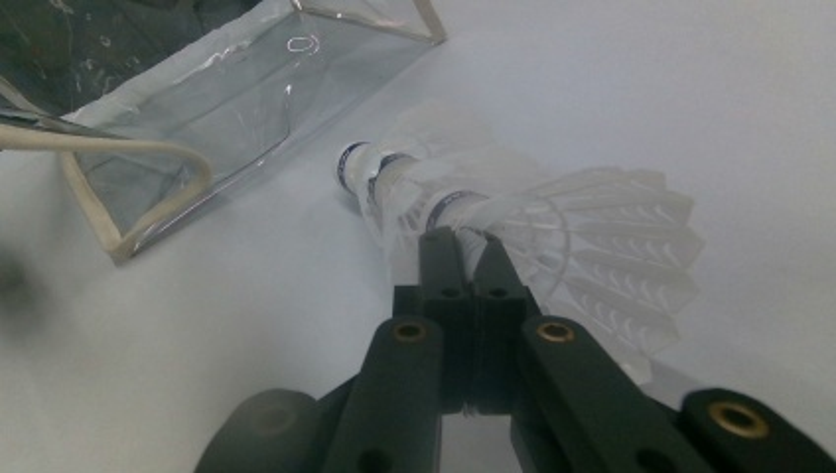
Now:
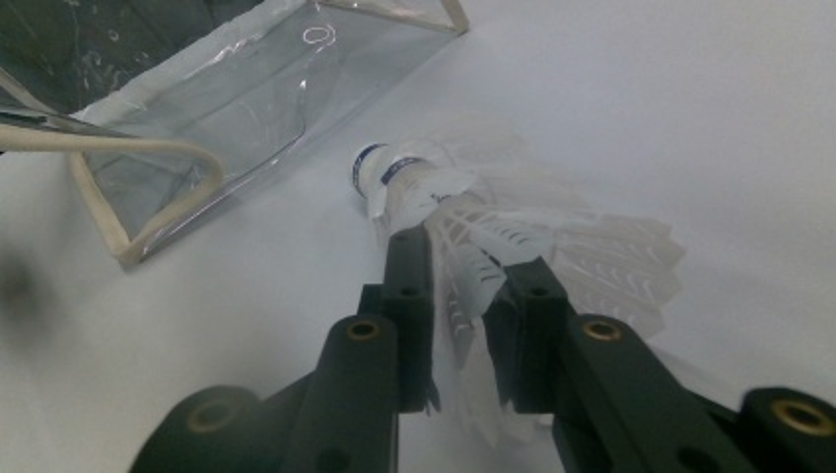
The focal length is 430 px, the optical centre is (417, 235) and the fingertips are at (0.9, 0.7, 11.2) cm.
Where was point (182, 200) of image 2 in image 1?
[172, 198]
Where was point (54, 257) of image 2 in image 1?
[46, 253]
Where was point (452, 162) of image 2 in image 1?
[435, 158]
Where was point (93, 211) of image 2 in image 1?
[86, 209]
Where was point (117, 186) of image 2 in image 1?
[108, 186]
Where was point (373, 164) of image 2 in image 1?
[358, 161]
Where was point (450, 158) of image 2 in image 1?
[433, 155]
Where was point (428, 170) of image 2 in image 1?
[413, 165]
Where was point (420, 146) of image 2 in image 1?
[404, 145]
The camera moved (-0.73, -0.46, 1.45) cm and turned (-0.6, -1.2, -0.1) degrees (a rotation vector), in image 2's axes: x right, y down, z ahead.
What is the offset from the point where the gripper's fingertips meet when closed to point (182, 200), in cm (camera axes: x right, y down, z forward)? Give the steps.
In image 1: (172, 198)
Lens distortion: small
Without the rotation = (172, 198) rotated by (0.6, 1.2, 0.1) degrees = (184, 193)
Disparity in y = 193 - 200 = -7 px, too small to triangulate
Depth ≈ 22.3 cm
Right of the camera = (x - centre x) * depth / focal length = (182 - 417) * 22.3 / 430 = -12.2 cm
Down from the camera = (y - centre y) * depth / focal length = (200 - 235) * 22.3 / 430 = -1.8 cm
From the fingertips = (right, down, depth) - fingertips = (-12.2, -1.8, 22.3) - (0.9, 0.7, 11.2) = (-13.1, -2.5, 11.1) cm
Between the fingers? no
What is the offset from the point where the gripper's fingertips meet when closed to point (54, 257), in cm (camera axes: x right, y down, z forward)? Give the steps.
In image 1: (46, 253)
Lens distortion: small
Without the rotation = (46, 253) rotated by (0.6, 1.2, 0.1) degrees = (62, 248)
Disparity in y = 248 - 257 = -9 px, too small to triangulate
Depth ≈ 24.4 cm
Right of the camera ≈ -20.9 cm
Down from the camera ≈ 1.2 cm
From the fingertips = (right, down, depth) - fingertips = (-20.9, 1.2, 24.4) - (0.9, 0.7, 11.2) = (-21.8, 0.5, 13.2) cm
Between the fingers? no
